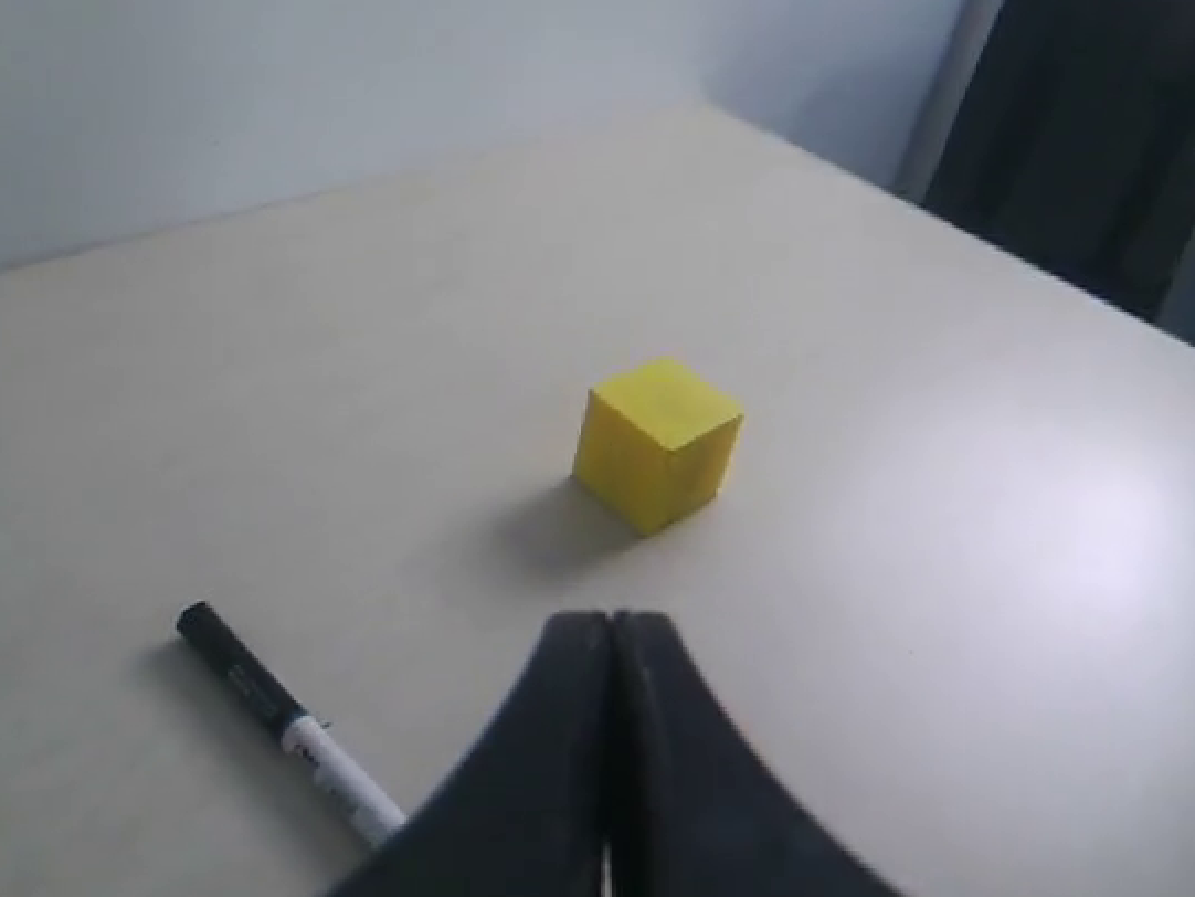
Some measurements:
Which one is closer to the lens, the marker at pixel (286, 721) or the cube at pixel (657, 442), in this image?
The marker
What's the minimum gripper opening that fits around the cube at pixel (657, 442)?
About 9.1 cm
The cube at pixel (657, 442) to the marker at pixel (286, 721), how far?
About 21.2 cm
